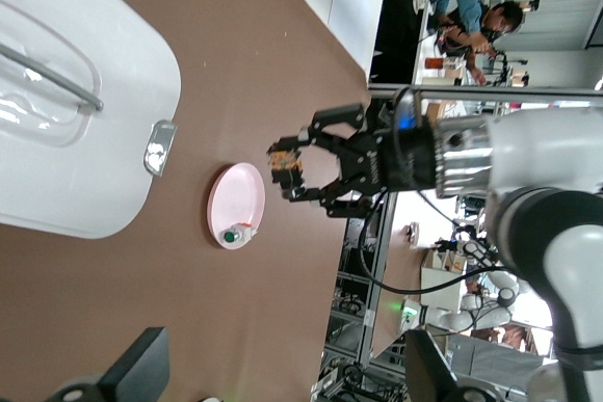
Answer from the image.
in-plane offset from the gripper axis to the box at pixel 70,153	9 in to the left, 3 in up.
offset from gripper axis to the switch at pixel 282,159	1 in to the left, 3 in up.
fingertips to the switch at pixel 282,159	16 in.
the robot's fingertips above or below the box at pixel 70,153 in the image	Below.
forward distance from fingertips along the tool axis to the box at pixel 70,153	9 in.
